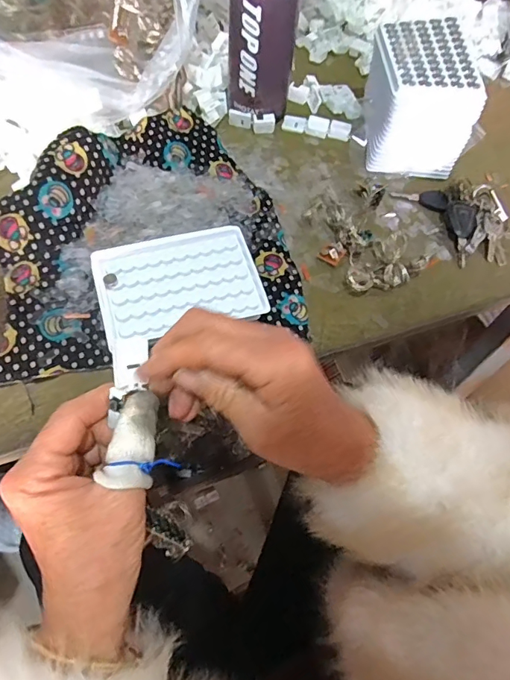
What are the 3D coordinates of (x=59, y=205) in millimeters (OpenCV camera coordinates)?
(-181, -124, 424)

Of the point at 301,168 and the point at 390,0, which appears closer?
the point at 301,168

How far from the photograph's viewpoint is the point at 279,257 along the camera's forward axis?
0.45 m

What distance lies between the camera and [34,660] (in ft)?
0.70

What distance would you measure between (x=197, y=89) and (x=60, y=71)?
0.541 ft

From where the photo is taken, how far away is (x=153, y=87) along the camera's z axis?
472 mm

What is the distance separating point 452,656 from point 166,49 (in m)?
0.55

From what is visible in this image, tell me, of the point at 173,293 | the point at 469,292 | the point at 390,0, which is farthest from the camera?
the point at 390,0

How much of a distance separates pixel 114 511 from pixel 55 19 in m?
0.53

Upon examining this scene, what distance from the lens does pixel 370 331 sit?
1.365ft

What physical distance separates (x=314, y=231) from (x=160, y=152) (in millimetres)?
185

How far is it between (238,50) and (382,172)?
20.1 centimetres

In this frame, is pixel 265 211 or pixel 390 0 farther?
pixel 390 0

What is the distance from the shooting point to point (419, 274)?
0.44m

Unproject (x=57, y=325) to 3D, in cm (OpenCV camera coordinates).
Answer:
(-16.9, -1.2, 39.1)

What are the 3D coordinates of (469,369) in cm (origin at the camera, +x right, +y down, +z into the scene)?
(38.7, 5.3, 83.1)

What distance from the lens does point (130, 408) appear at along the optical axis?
0.25m

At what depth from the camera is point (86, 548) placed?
220 millimetres

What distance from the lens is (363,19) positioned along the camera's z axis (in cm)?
63.5

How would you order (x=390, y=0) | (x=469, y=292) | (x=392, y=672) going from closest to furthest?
1. (x=392, y=672)
2. (x=469, y=292)
3. (x=390, y=0)

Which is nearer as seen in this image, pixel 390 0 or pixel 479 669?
pixel 479 669

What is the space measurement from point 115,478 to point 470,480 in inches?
7.50

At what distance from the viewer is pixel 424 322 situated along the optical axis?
1.424 ft
